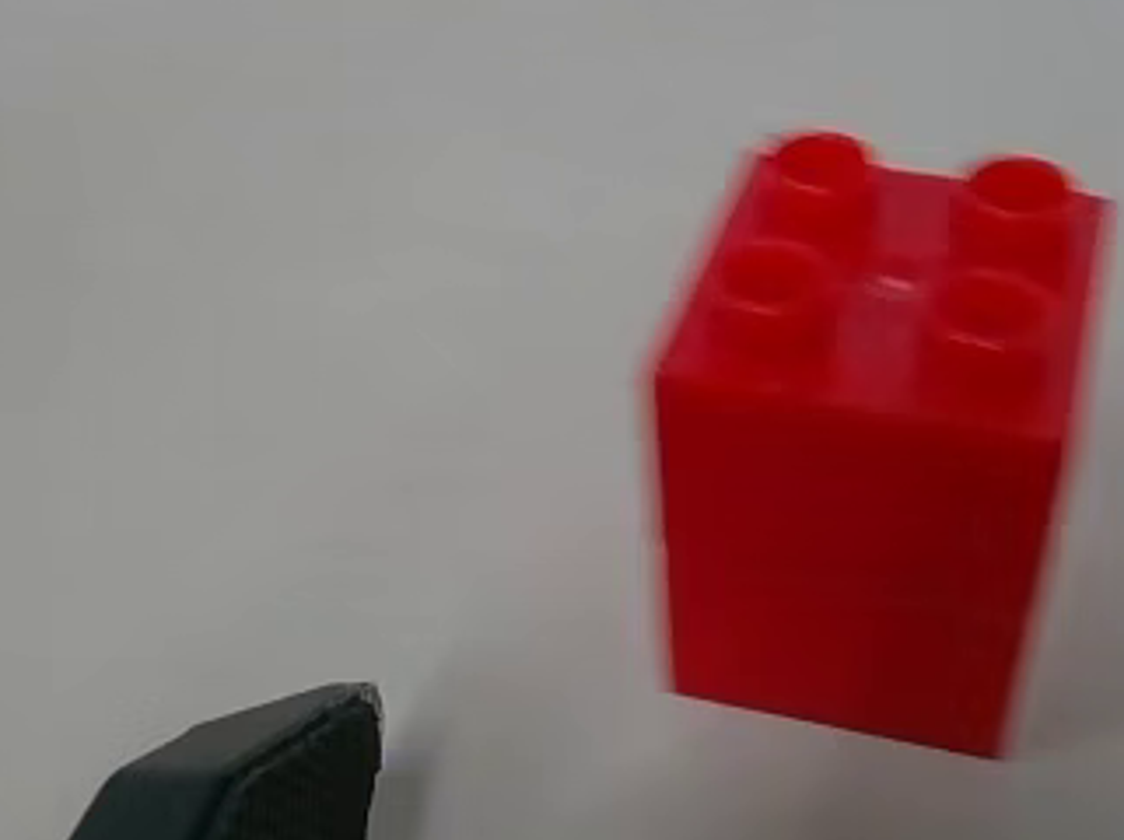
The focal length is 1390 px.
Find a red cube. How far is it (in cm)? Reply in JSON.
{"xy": [870, 369], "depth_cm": 9.4}
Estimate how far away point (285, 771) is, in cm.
7.8
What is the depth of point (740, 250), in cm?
9.7
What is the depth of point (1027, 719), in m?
0.115
